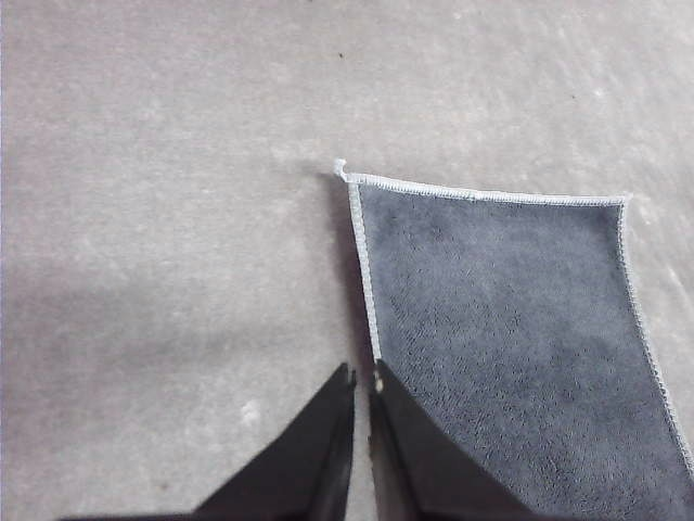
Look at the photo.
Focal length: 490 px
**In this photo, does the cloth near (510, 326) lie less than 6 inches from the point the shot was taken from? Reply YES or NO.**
NO

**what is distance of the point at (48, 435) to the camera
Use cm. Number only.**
18.9

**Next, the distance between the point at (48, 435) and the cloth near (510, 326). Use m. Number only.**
0.245

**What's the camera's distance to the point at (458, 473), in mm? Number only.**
78

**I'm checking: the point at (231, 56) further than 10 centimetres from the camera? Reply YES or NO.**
YES

